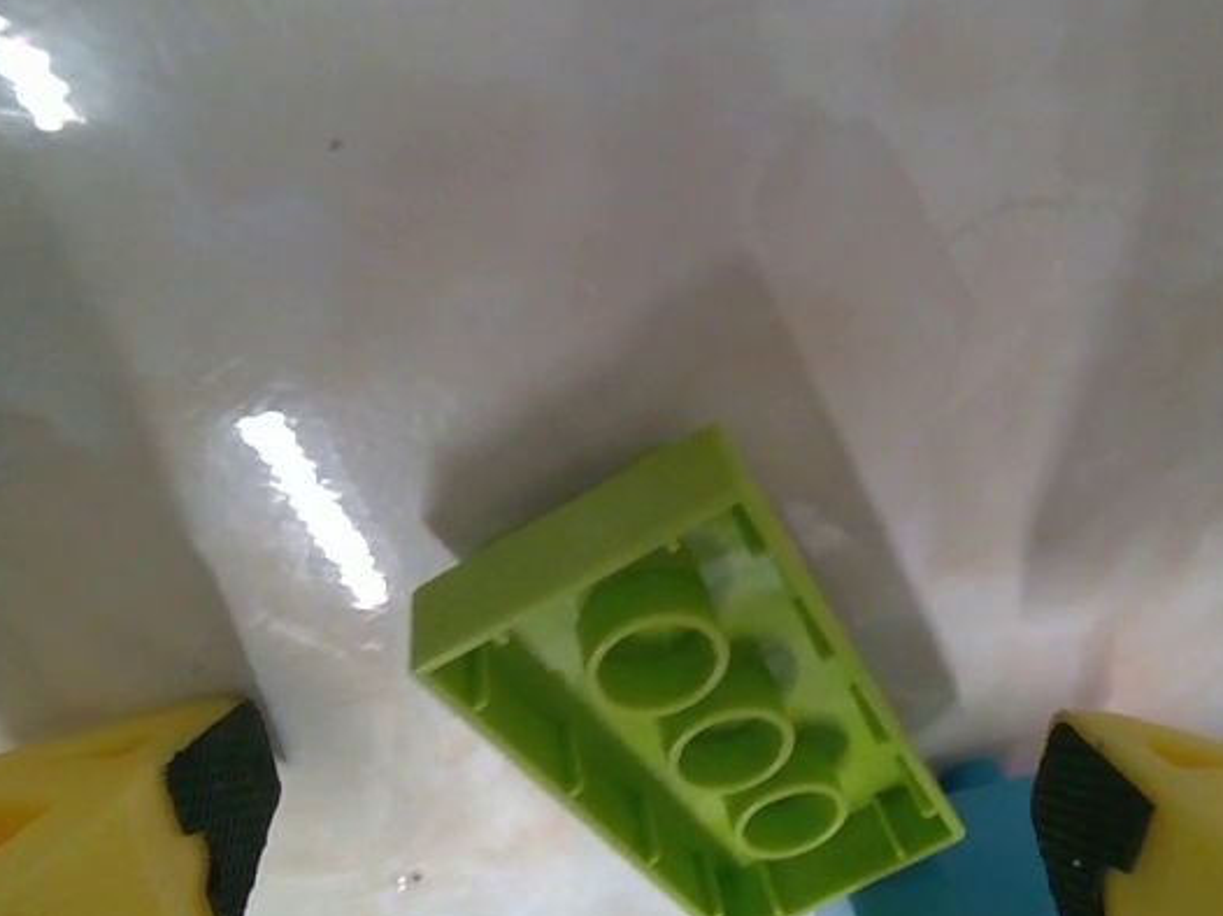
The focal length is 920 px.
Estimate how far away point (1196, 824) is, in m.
0.068
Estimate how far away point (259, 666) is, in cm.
9.0
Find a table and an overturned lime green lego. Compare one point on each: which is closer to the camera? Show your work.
Table: at (612, 131), depth ≈ 6.8 cm
Overturned lime green lego: at (682, 717), depth ≈ 8.9 cm
Comparison: 6.8 < 8.9
Answer: table
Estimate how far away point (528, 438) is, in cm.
8.1
